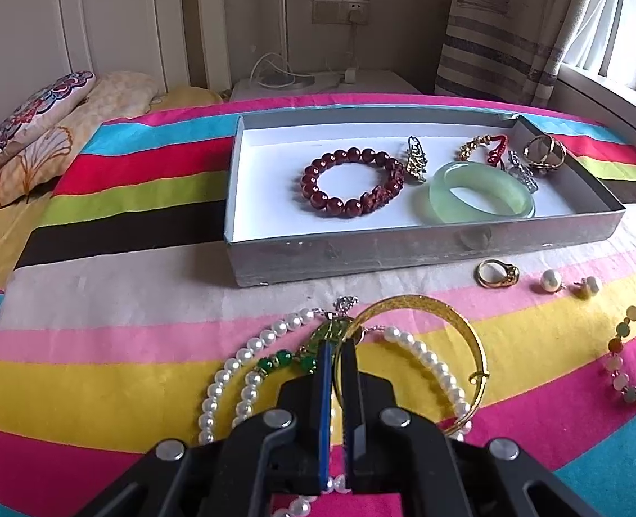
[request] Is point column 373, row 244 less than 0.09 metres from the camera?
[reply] no
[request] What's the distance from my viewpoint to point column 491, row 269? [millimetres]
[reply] 191 millimetres
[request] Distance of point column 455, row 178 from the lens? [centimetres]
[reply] 24.0 centimetres
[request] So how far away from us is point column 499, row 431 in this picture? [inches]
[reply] 4.8 inches
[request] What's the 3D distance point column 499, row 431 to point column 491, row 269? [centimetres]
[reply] 10.1 centimetres
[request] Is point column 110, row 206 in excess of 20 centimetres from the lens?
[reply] yes
